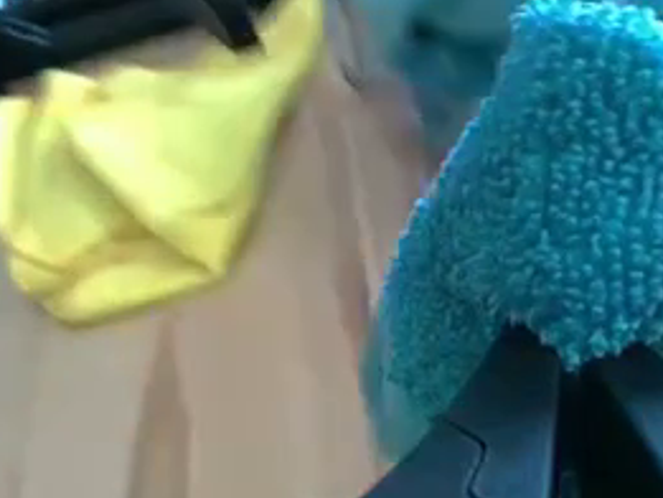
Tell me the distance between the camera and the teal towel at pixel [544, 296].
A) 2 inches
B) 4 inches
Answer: B)
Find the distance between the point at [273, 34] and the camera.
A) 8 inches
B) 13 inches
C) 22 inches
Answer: C)
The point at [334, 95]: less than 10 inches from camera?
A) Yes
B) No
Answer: B)
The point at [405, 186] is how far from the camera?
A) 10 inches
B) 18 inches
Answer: B)
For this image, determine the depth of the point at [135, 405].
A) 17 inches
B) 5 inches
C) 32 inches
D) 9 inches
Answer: A)
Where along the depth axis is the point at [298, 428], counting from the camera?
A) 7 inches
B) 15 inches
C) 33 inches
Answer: B)
